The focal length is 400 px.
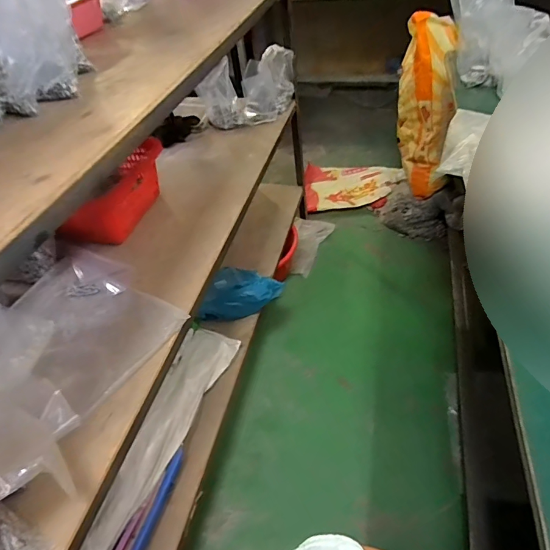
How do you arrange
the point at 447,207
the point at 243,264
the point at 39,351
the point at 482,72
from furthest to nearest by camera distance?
the point at 447,207
the point at 243,264
the point at 482,72
the point at 39,351

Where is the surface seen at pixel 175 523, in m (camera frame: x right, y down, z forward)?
(-0.230, 0.576, 0.909)

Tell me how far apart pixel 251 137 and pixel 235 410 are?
0.903m

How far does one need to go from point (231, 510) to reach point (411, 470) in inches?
20.76

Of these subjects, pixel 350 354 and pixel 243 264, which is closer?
pixel 350 354

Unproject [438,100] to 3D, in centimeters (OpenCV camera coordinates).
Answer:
(64.0, -68.1, 159.0)

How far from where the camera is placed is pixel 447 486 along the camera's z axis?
3.599 ft

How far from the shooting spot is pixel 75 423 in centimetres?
64.2

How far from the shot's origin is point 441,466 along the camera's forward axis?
3.706 feet

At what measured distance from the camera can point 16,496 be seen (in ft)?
1.929

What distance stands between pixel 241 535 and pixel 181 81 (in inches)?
42.41

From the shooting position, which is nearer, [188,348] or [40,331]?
[40,331]

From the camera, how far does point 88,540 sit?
2.566 feet

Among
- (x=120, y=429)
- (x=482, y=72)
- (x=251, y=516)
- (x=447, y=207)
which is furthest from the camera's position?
(x=447, y=207)

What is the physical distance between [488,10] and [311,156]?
4.800ft

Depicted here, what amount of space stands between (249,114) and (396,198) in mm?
801

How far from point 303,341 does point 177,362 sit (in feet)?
1.715

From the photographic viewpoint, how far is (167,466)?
902mm

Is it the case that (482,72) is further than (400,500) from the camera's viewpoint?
Yes

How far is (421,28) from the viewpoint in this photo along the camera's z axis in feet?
5.038

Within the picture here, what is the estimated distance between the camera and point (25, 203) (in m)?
0.470

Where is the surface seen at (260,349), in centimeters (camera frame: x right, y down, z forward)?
(-5.1, 27.5, 146.8)

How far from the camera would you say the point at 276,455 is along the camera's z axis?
3.891 ft
